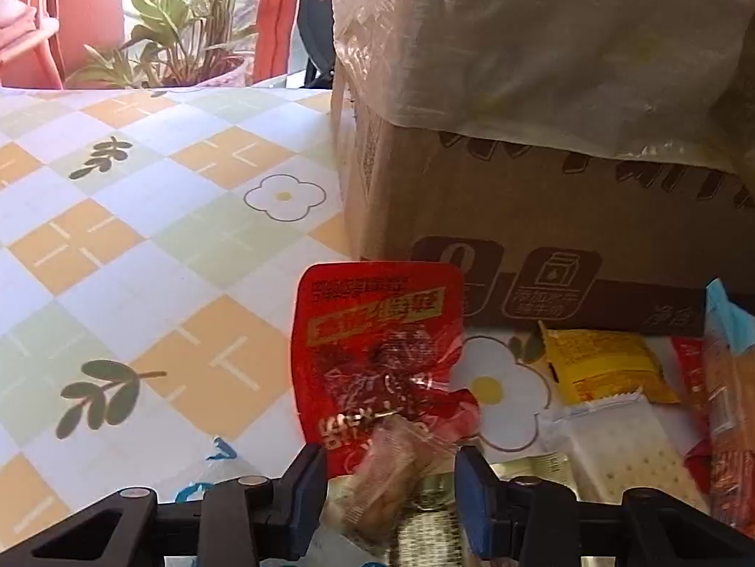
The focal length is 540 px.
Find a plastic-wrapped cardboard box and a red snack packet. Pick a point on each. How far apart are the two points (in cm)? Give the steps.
Plastic-wrapped cardboard box: at (706, 60), depth ≈ 13.4 cm
Red snack packet: at (376, 335), depth ≈ 19.4 cm
Difference in the image plane ≈ 13.9 cm
Depth difference = 19.4 - 13.4 = 6.0 cm
Distance = √(difference in the image plane² + depth difference²) = √(13.9² + 6.0²) = 15.1 cm
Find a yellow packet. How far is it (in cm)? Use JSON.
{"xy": [595, 364], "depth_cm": 22.0}
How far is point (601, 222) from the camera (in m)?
0.190
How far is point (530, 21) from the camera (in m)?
0.129
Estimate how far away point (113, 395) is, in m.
0.184
